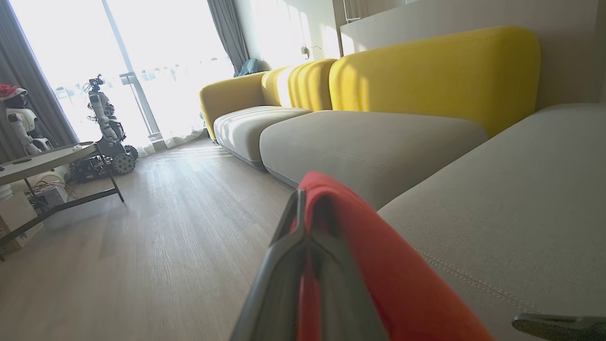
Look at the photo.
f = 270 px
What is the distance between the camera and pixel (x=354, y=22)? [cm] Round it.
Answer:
About 193 cm
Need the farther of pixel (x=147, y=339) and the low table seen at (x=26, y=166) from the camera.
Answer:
The low table seen at (x=26, y=166)
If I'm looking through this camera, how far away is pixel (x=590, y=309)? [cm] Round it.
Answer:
About 30 cm
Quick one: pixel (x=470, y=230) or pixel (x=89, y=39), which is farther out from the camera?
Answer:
Pixel (x=89, y=39)
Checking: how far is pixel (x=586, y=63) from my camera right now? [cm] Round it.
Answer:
About 92 cm
